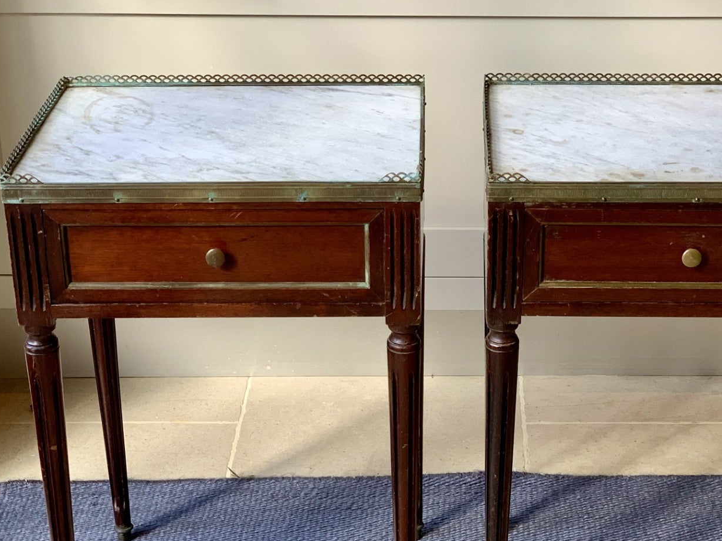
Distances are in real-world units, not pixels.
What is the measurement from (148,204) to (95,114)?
0.26m

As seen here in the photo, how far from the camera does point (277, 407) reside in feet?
7.46

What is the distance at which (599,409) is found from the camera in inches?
87.6

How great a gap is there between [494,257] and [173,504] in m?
0.86

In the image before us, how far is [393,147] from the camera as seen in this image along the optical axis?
1.46m

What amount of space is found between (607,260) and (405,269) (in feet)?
0.77

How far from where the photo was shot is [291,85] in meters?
1.68

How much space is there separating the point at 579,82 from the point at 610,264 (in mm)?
374

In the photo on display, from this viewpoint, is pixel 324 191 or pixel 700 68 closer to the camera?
pixel 324 191

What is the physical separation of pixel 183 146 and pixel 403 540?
0.56 metres

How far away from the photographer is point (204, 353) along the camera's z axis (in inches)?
93.2

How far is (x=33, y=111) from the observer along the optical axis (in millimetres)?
2129

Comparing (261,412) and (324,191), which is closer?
(324,191)

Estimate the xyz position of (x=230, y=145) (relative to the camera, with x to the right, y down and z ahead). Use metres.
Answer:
(-0.16, -0.15, 1.49)

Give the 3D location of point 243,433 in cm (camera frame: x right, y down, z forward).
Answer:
(-21, 29, 220)

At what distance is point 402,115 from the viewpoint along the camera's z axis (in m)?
1.56

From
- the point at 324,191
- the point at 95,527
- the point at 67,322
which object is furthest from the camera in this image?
the point at 67,322

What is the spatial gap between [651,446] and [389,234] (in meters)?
0.94

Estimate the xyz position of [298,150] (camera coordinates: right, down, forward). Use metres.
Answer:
(-0.07, -0.14, 1.46)

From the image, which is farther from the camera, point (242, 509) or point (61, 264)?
point (242, 509)

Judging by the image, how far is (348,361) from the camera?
2.36 metres

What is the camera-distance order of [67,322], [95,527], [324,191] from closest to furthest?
[324,191] < [95,527] < [67,322]

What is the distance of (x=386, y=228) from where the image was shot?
138 centimetres
